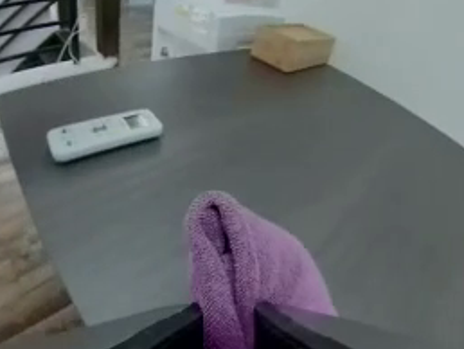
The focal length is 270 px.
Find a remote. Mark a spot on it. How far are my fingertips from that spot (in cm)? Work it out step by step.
Where the fingertips would meet: pixel (210, 302), depth ≈ 10.7 cm
Remote: pixel (105, 135), depth ≈ 29.5 cm
Forward = object depth - fingertip depth = 29.5 - 10.7 = 18.8 cm
Right of the fingertips ≈ -13.3 cm
Down from the fingertips ≈ -9.7 cm
Straight-line distance = √(forward² + right² + down²) = √(18.8² + (-13.3)² + (-9.7)²) = 25.0 cm
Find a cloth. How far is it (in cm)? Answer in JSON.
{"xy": [245, 267], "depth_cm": 10.2}
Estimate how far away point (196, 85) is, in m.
0.470
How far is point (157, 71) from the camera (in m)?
0.489
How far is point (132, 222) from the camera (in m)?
0.241
